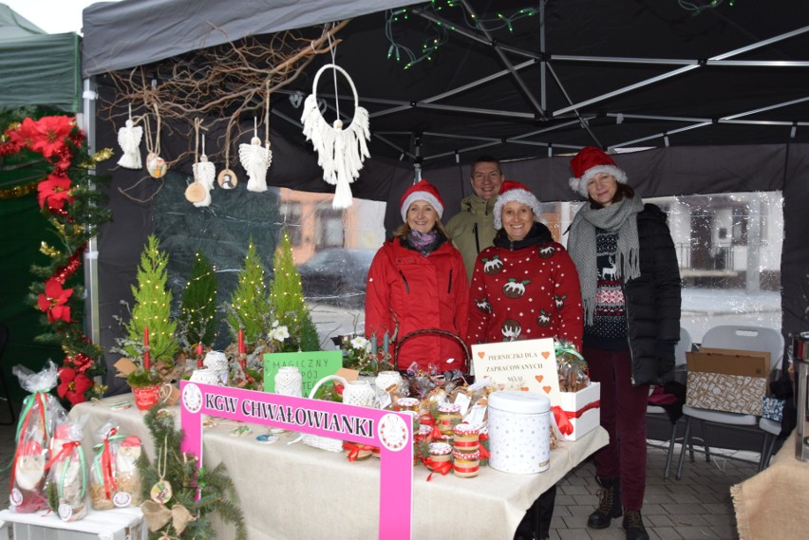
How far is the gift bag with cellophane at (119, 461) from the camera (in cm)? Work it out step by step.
Endpoints: (110, 422), (107, 509)
Physical size ≈ 31.4 cm
Apparent size = √((110 − 107)² + (509 − 422)²) = 87 px
Focal length ≈ 570 px
Distance from the camera = focal length × physical size / apparent size = 570 × 31.4 / 87 = 205.7 cm
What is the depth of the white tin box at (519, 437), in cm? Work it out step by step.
Endpoints: (519, 390), (519, 474)
Physical size ≈ 23.3 cm
Apparent size = 474 − 390 = 84 px
Distance from the camera = focal length × physical size / apparent size = 570 × 23.3 / 84 = 158.1 cm
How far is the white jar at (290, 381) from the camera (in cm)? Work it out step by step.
Endpoints: (289, 366), (289, 396)
Physical size ≈ 10.5 cm
Apparent size = 396 − 366 = 30 px
Distance from the camera = focal length × physical size / apparent size = 570 × 10.5 / 30 = 199.5 cm
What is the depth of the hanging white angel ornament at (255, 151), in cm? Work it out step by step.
Endpoints: (254, 123), (267, 188)
Physical size ≈ 27.0 cm
Apparent size = √((267 − 254)² + (188 − 123)²) = 66 px
Distance from the camera = focal length × physical size / apparent size = 570 × 27.0 / 66 = 233.2 cm
